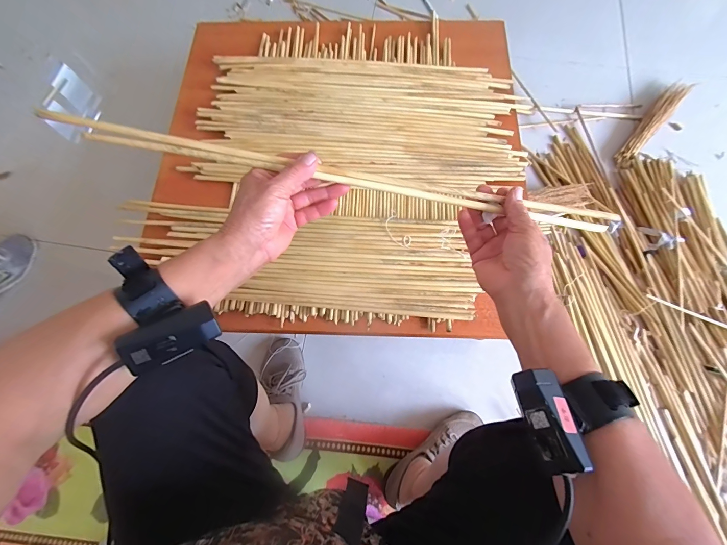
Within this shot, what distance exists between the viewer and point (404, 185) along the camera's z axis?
0.358 metres

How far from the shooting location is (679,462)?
643mm

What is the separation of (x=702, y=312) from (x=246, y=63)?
1.085 metres

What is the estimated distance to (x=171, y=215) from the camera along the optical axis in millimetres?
565

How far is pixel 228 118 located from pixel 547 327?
63.5 centimetres

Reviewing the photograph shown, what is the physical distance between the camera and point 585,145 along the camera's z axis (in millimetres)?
828

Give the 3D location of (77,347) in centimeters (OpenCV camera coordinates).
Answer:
(-21.6, 5.7, 24.3)

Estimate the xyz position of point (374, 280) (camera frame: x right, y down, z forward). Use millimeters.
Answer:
(18, 13, 513)

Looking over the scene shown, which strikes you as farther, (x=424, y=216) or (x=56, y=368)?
(x=424, y=216)

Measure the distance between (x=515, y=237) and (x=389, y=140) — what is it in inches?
13.89

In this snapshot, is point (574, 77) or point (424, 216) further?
point (574, 77)

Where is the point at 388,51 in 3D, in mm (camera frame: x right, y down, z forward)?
(52, -457, 663)

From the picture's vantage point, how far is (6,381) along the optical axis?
0.224 metres

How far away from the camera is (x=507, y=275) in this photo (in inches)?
12.53

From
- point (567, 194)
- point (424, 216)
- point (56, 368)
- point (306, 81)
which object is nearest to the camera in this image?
point (56, 368)

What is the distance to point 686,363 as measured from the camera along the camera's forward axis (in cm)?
67.0

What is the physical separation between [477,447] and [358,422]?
0.357 meters

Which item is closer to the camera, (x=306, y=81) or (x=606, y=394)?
(x=606, y=394)

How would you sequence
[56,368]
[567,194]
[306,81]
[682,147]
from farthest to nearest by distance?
[682,147], [567,194], [306,81], [56,368]

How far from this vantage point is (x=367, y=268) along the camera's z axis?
521 millimetres

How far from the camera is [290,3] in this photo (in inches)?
40.36

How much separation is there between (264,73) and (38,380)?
24.58 inches

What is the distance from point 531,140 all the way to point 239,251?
0.864 metres
